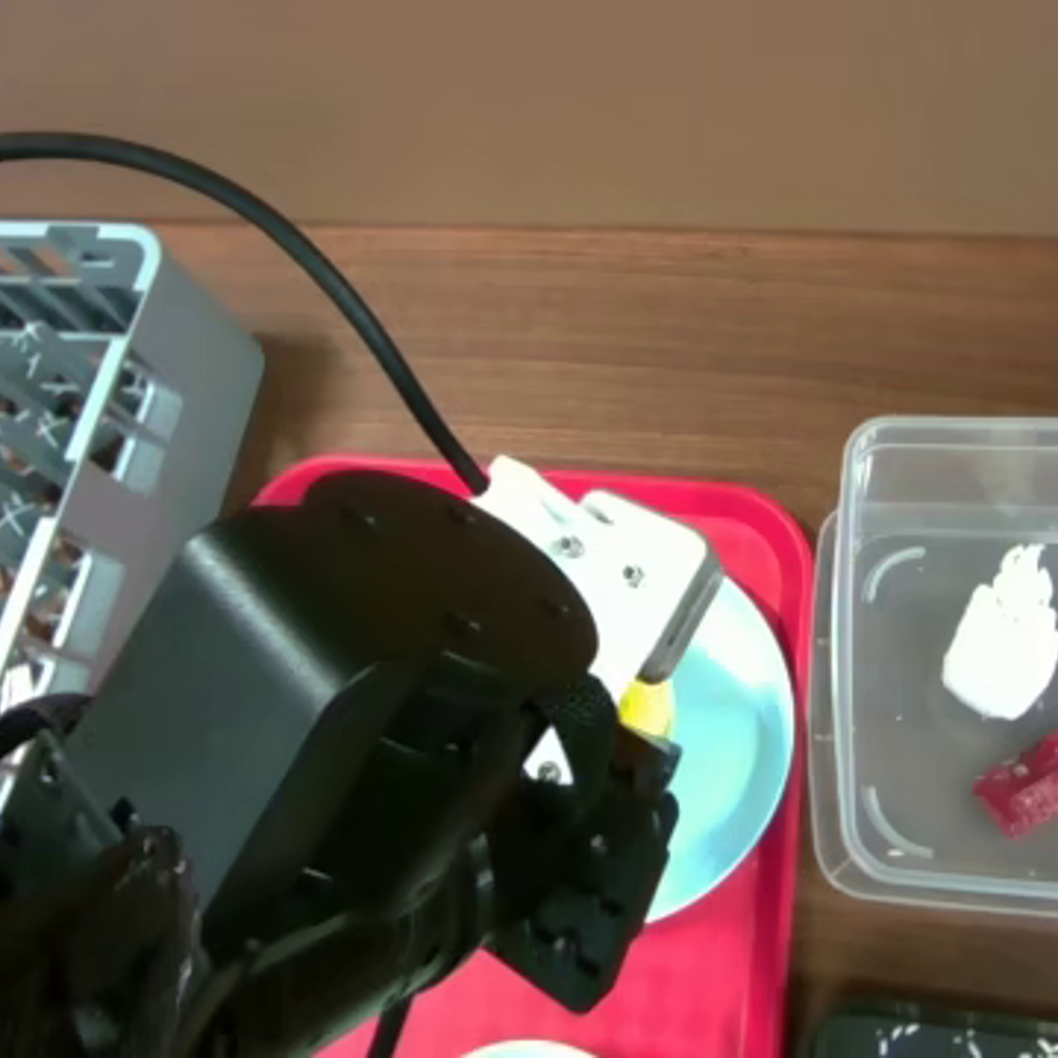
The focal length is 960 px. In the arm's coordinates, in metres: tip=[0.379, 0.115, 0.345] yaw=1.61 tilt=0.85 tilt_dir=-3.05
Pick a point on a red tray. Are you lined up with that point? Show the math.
Red tray: pixel (697, 1000)
Spot straight below the gripper: (708, 937)
Offset right in the picture ~ -0.005 m
Offset up in the picture ~ -0.026 m
Picture right, in the arm's axes = (cos(yaw), sin(yaw)) = (cos(1.61), sin(1.61)) = (-0.039, 0.999)
Picture up, in the arm's axes = (-sin(yaw), cos(yaw)) = (-0.999, -0.039)
Move = offset right * picture right + offset up * picture up = -0.005 * (-0.039, 0.999) + (-0.026) * (-0.999, -0.039) = (0.026, -0.004) m
Goal = tip + move = (0.379, 0.115) + (0.026, -0.004) = (0.405, 0.111) m
Distance to move = sqrt(0.026**2 + (-0.004)**2) = 0.026 m
Lined up (within 0.02 m)? 0.026 >= 0.02, so no
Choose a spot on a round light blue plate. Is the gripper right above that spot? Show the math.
Round light blue plate: pixel (730, 674)
Spot straight below the gripper: (708, 937)
Offset right in the picture ~ 0.013 m
Offset up in the picture ~ 0.116 m
Picture right, in the arm's axes = (cos(yaw), sin(yaw)) = (cos(1.61), sin(1.61)) = (-0.039, 0.999)
Picture up, in the arm's axes = (-sin(yaw), cos(yaw)) = (-0.999, -0.039)
Move = offset right * picture right + offset up * picture up = 0.013 * (-0.039, 0.999) + 0.116 * (-0.999, -0.039) = (-0.116, 0.008) m
Goal = tip + move = (0.379, 0.115) + (-0.116, 0.008) = (0.263, 0.123) m
Distance to move = sqrt((-0.116)**2 + 0.008**2) = 0.116 m
Lined up (within 0.02 m)? 0.116 >= 0.02, so no
